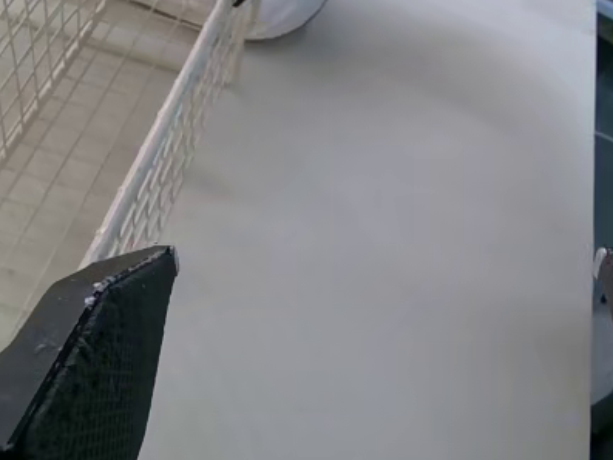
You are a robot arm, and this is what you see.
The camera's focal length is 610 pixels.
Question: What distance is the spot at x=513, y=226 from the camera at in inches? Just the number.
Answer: 12.3

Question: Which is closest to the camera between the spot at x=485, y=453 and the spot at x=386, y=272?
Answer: spot at x=485, y=453

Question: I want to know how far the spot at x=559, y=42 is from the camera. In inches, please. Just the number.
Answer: 16.6

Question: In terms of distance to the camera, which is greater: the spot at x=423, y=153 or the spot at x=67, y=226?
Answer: spot at x=423, y=153

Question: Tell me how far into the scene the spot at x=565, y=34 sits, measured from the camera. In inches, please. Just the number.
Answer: 16.9

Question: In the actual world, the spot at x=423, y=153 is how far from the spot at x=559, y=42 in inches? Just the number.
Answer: 7.0

